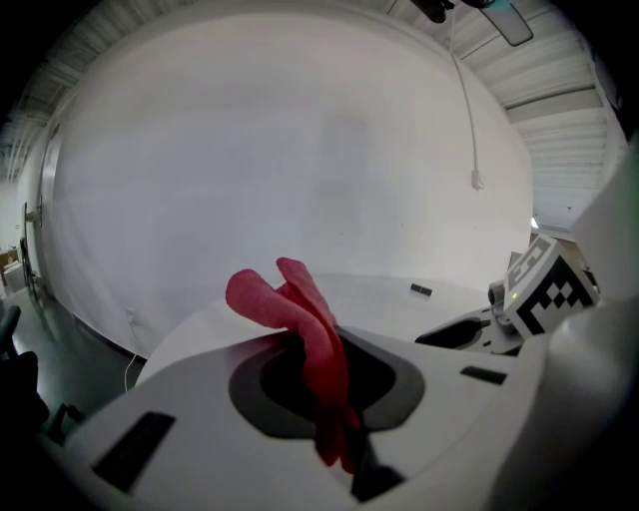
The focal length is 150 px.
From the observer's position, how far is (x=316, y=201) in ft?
1.470

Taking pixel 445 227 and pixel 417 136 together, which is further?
pixel 445 227

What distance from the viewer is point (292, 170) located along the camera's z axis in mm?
412

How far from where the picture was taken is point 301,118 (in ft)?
1.225

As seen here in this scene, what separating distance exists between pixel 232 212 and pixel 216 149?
20.9 centimetres

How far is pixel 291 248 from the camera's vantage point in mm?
463

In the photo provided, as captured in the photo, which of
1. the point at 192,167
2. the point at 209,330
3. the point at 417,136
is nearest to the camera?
the point at 209,330

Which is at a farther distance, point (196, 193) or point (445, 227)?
point (445, 227)

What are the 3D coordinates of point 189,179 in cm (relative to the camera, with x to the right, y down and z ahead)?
(-40.5, -23.5, 34.8)

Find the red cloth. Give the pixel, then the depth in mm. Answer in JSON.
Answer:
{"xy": [301, 319], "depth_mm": 88}

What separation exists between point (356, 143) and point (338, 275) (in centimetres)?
45.1

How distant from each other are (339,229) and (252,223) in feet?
0.902

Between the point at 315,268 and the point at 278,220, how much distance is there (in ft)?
0.639

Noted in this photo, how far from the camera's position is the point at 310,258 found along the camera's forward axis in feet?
1.584

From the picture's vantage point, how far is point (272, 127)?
0.365 metres

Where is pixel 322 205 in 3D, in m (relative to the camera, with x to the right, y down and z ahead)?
(0.007, -0.156, 0.455)

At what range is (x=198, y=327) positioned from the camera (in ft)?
0.582

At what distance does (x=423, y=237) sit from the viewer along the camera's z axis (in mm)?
553
